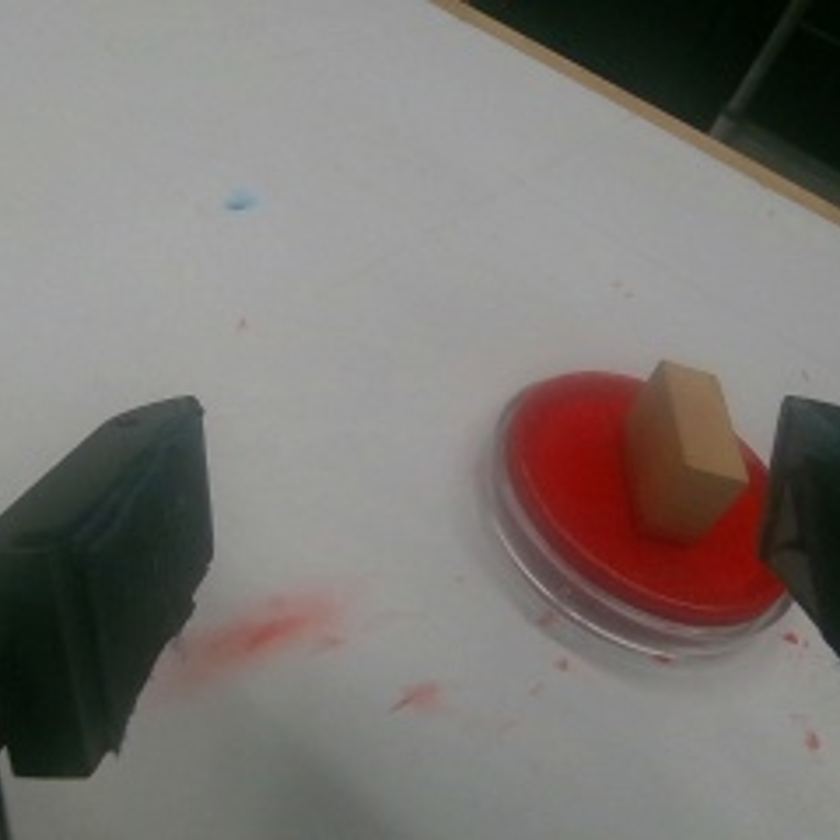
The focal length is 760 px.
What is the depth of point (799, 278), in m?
0.34
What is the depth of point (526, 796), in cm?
13.8
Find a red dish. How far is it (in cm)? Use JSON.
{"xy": [596, 526], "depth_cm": 16.8}
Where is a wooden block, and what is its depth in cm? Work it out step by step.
Location: (680, 442)
Edges: (661, 366), (703, 532)
Span in pixels = sqrt((703 - 661)**2 + (532 - 366)**2) = 171 px
True span ~ 3.9 cm
Distance = focal length * true span / span in pixels = 760 * 3.9 / 171 = 17.3 cm
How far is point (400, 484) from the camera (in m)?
0.18
